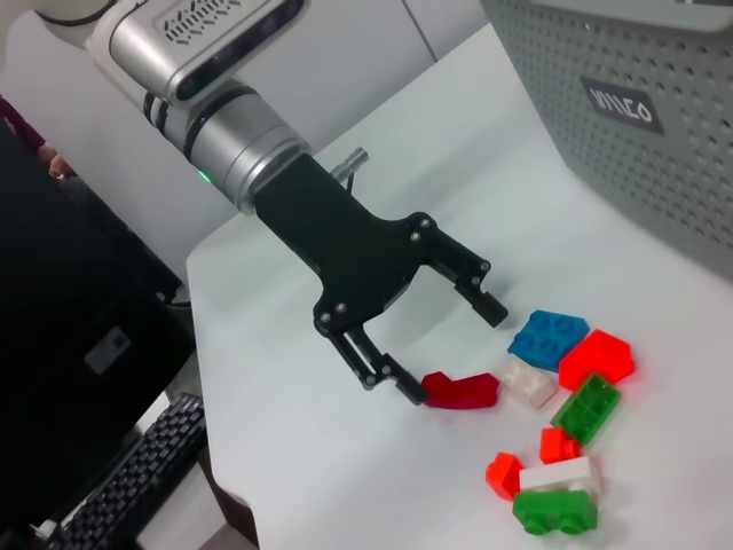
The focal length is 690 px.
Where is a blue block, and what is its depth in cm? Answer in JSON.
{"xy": [548, 337], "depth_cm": 37.5}
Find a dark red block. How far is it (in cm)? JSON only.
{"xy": [474, 392], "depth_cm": 37.9}
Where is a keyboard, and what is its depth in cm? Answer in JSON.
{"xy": [112, 516], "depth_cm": 82.4}
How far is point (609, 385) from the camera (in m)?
0.33
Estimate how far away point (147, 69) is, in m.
0.36
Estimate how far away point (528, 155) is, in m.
0.54
